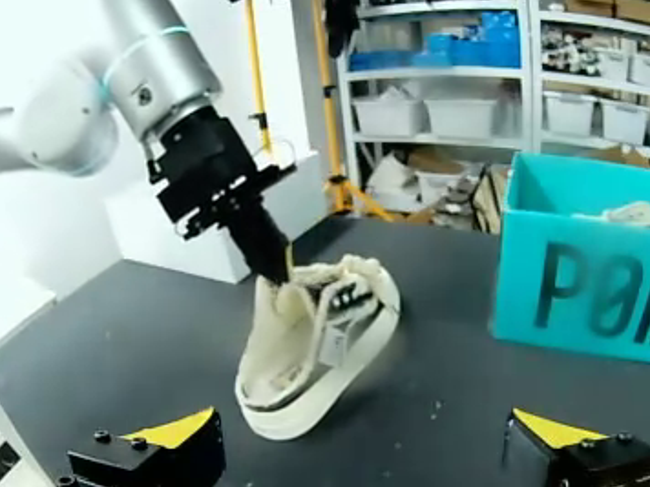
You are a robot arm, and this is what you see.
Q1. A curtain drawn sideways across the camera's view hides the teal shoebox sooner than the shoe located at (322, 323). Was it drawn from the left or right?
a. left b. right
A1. b.

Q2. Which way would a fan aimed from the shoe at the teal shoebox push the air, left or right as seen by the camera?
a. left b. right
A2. b.

